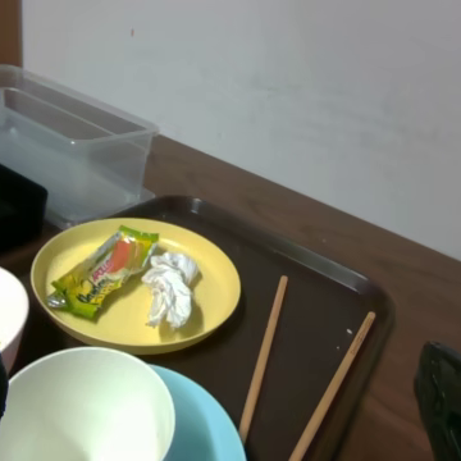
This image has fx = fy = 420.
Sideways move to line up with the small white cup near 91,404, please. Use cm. left by 6
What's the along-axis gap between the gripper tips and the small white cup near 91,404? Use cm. 9
